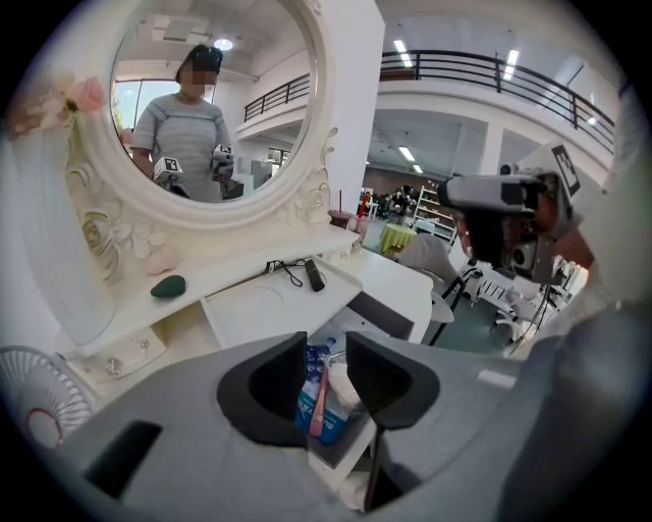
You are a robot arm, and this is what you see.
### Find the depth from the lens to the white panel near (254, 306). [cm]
21.3 centimeters, roughly.

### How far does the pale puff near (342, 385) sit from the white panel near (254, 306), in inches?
Roughly 6.5 inches.

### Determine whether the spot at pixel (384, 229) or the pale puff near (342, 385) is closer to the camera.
The pale puff near (342, 385) is nearer the lens.

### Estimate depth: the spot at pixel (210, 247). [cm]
It's roughly 28.0 centimeters from the lens.

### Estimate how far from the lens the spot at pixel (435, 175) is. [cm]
The camera is 423.6 centimeters from the spot at pixel (435, 175).

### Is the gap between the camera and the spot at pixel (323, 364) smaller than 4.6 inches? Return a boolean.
false

